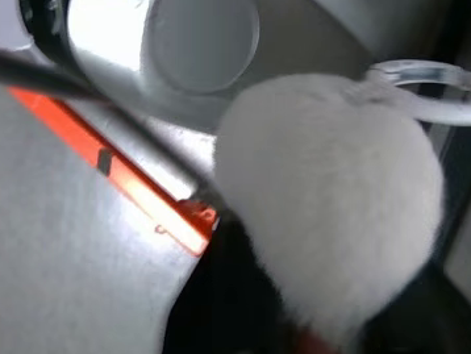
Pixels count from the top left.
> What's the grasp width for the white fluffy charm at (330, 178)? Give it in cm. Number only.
3.5
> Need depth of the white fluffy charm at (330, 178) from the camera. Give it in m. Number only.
0.063
